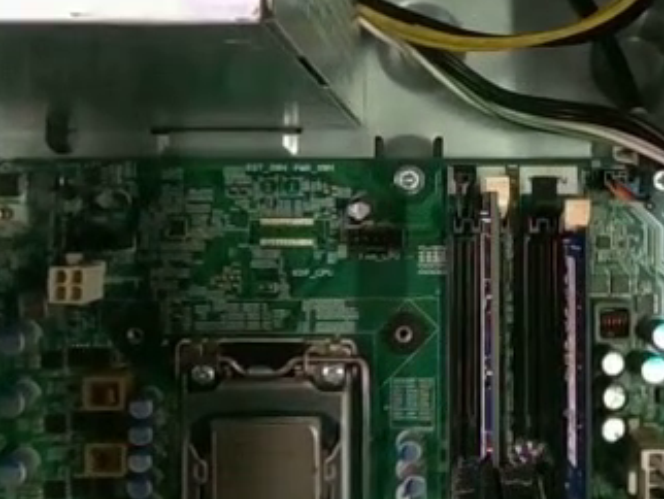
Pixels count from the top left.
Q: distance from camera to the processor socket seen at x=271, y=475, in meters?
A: ~0.234 metres
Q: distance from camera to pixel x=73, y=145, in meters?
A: ~0.247 metres
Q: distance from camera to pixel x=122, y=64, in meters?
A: ~0.125 metres
